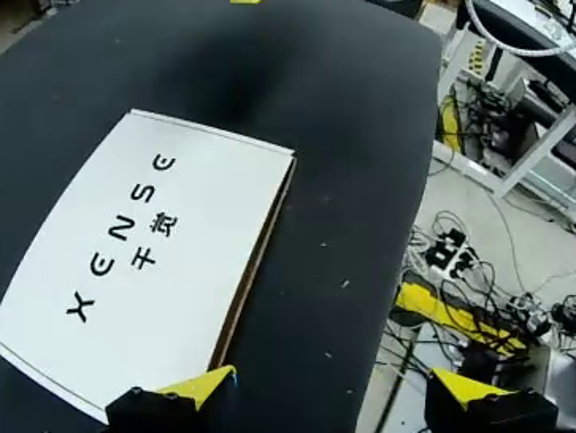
Need to know the nearer one: the surface at (x=368, y=417) or the box at (x=149, y=262).
the box at (x=149, y=262)
What's the distance to the surface at (x=195, y=411) from the camera position?
around 75 millimeters
which one closer to camera, the surface at (x=376, y=105) or the surface at (x=546, y=103)?
the surface at (x=376, y=105)
Tell me the distance from the viewpoint to the surface at (x=124, y=203).
around 192 millimeters
What's the distance from my viewpoint to the surface at (x=478, y=124)?
around 1574 millimeters
